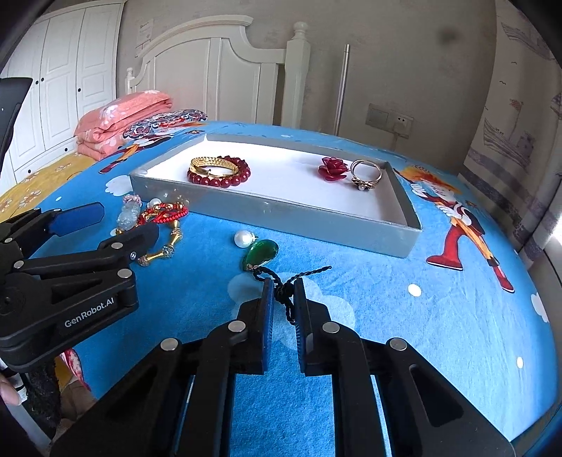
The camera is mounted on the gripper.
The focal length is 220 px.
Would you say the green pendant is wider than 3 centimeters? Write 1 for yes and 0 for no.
0
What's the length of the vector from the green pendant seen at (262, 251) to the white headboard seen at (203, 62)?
117.8 centimeters
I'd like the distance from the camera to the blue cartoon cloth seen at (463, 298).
13.6 centimeters
